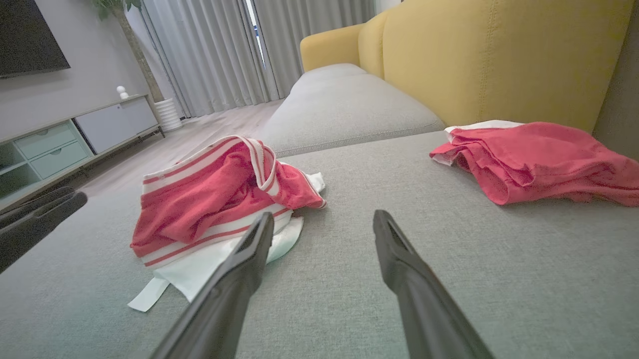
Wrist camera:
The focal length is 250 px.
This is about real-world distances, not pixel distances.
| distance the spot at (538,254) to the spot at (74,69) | 3.4m |
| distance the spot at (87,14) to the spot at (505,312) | 3.9m |
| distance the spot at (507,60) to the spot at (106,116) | 2.8m |
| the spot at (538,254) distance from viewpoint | 0.2m |
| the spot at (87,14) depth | 2.3m |
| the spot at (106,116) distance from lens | 2.1m |
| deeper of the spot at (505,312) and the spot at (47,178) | The spot at (47,178) |
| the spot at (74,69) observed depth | 2.2m |
